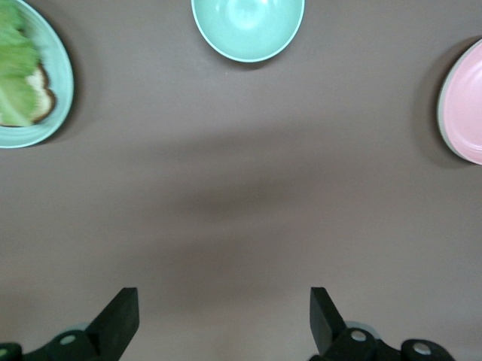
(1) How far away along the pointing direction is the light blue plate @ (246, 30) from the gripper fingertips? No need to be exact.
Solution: 0.25 m
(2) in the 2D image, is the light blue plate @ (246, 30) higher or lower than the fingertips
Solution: Higher
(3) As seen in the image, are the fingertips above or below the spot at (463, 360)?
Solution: Above
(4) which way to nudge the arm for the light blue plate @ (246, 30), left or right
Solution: Right
